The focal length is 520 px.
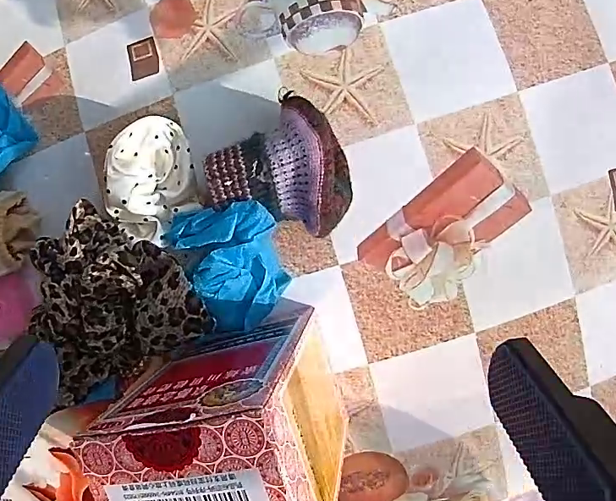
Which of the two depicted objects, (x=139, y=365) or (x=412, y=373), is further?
(x=412, y=373)

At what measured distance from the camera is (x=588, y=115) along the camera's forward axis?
10.89 inches

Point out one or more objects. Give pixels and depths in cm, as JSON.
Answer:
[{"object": "red carton", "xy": [232, 467], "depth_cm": 16.5}]

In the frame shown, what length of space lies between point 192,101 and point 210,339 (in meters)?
0.143

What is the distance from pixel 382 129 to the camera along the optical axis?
29.3cm

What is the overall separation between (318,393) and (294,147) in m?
0.122

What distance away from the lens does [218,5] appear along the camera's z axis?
0.964 feet

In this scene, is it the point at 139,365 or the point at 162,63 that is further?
the point at 162,63

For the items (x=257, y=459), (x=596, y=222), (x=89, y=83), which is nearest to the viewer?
(x=257, y=459)

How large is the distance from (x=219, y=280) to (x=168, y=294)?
0.087 feet

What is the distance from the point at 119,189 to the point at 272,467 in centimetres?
16.0

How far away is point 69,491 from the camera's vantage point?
27.3 centimetres

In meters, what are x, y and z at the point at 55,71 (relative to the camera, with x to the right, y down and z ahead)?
(-0.172, -0.119, 0.311)

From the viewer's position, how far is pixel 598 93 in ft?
0.897

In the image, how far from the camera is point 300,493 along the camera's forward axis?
0.174 m

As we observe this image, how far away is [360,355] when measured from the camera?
12.28 inches

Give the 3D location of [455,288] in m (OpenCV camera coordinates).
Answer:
(0.087, 0.023, 0.301)

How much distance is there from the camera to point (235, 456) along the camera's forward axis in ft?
0.540
